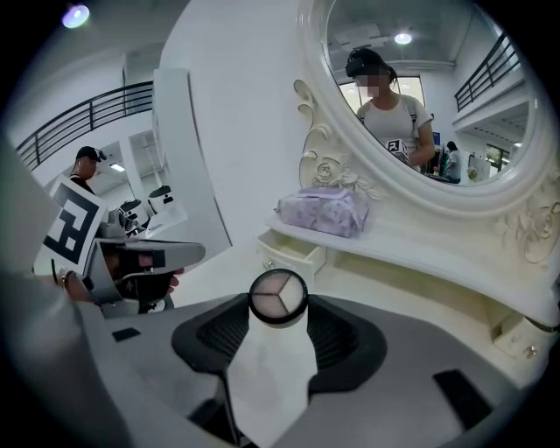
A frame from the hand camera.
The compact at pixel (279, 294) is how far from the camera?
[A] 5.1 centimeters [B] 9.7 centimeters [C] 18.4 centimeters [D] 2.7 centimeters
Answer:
B
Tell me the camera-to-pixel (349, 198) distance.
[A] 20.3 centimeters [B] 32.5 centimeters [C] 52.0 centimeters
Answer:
A
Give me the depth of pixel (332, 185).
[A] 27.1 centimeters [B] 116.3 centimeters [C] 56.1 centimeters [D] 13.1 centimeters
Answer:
A
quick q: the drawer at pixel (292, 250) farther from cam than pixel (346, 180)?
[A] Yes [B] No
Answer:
A
